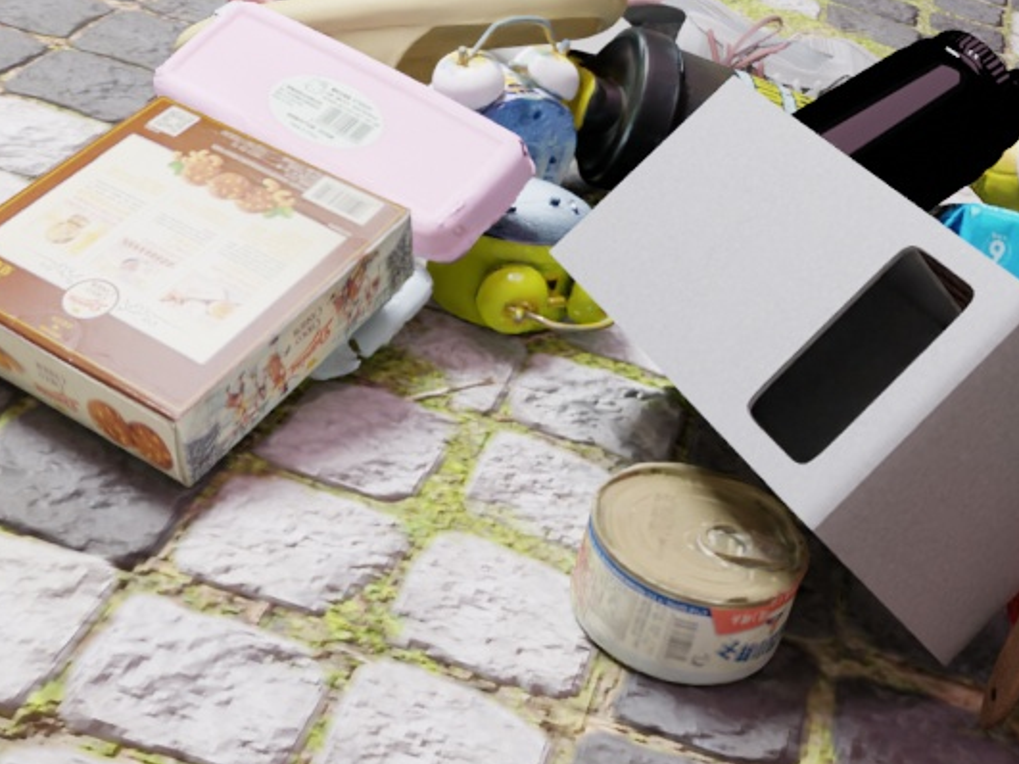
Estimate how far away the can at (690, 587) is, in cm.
67.7
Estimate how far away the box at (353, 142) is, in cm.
83.3
